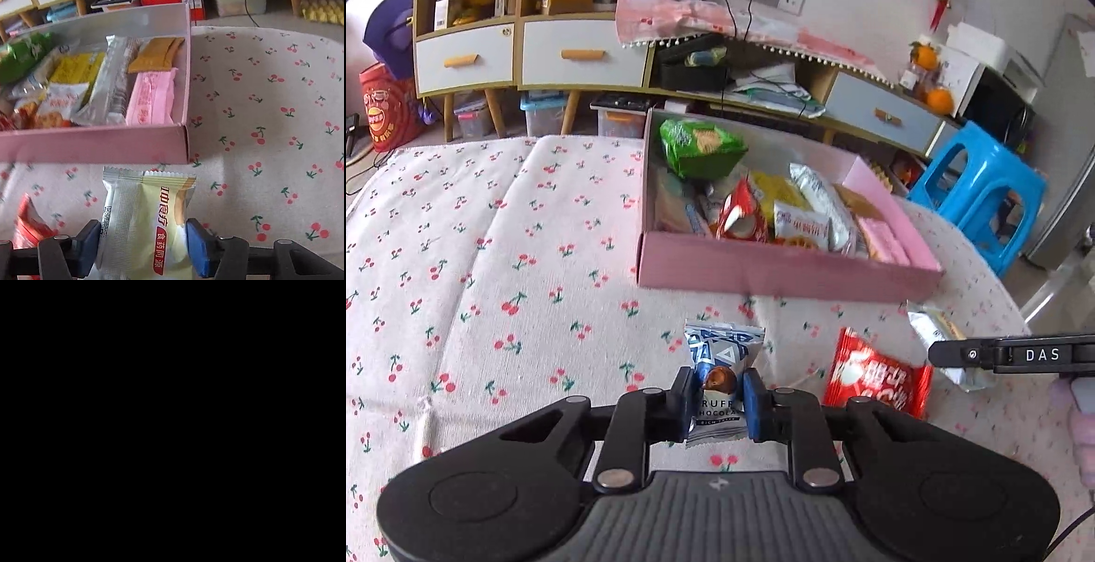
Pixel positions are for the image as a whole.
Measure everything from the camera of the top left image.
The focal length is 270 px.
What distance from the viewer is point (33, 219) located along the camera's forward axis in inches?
6.53

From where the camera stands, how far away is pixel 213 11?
963 mm

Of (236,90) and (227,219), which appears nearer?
(227,219)

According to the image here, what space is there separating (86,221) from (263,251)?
0.14 metres

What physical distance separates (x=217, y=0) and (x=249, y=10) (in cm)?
13.0

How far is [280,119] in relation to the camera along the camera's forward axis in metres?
0.22

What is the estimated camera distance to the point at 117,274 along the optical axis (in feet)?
0.37

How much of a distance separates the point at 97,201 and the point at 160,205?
0.277 ft

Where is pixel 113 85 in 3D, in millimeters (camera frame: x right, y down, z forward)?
(-51, -49, 236)

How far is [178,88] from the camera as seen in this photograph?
231 mm

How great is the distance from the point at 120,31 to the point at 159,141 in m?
0.20

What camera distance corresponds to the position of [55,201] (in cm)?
20.2

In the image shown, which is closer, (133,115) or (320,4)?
(133,115)

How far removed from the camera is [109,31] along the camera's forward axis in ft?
1.07

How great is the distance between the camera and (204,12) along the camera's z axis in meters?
0.93

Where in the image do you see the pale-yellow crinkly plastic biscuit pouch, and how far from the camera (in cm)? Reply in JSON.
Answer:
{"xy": [147, 228], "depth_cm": 12.5}

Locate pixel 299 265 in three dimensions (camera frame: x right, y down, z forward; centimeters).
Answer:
(4.2, 3.8, 7.3)

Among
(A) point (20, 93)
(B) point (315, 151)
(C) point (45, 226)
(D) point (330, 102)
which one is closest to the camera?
(C) point (45, 226)
